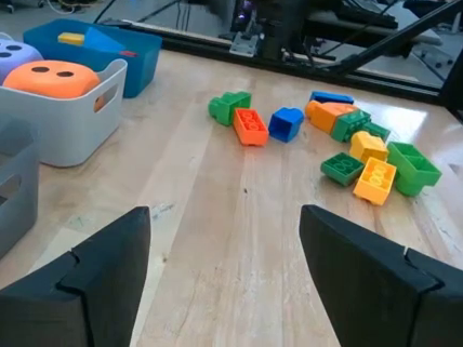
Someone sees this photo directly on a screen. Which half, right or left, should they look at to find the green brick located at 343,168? right
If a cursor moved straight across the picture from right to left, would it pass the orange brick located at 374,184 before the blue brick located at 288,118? yes
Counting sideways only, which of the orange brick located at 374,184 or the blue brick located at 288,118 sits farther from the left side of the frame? the orange brick
